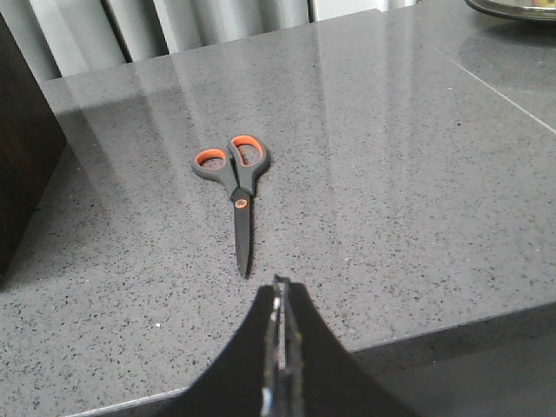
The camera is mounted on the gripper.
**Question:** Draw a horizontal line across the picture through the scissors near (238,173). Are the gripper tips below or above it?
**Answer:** Below

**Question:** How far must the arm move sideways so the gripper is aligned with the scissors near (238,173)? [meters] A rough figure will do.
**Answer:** Left: 0.04 m

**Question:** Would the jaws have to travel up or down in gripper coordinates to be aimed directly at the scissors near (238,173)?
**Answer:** Down

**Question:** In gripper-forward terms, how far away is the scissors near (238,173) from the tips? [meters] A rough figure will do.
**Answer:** 0.30 m

